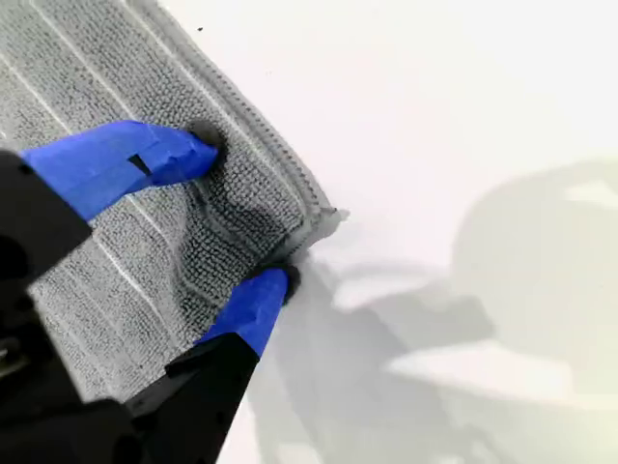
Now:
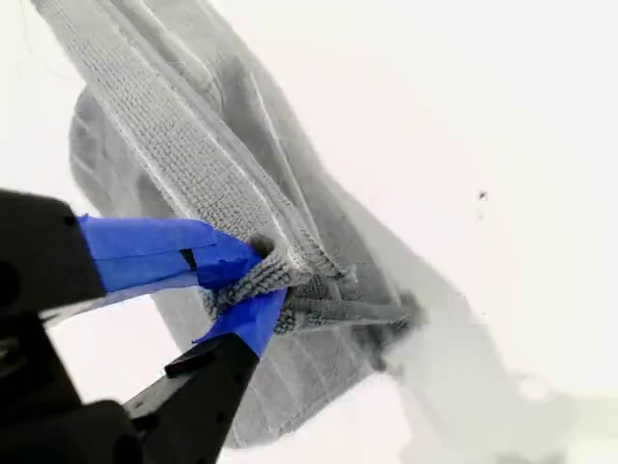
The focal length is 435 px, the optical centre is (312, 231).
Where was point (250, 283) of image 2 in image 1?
moved
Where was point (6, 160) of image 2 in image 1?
out of view
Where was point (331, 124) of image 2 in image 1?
out of view
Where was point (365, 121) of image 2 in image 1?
out of view
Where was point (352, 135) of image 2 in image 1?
out of view
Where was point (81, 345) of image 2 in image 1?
out of view
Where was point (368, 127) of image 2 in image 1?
out of view
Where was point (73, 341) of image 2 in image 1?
out of view
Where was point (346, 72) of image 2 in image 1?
out of view
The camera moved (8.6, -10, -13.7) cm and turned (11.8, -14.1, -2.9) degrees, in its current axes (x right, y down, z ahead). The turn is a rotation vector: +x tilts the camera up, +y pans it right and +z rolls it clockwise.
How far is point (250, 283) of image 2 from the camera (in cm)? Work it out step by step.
In image 1: it moved, so can't triangulate
Estimated depth ≈ 13.2 cm
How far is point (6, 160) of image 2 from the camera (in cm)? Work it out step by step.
In image 1: out of view, so can't triangulate
Estimated depth ≈ 35.9 cm
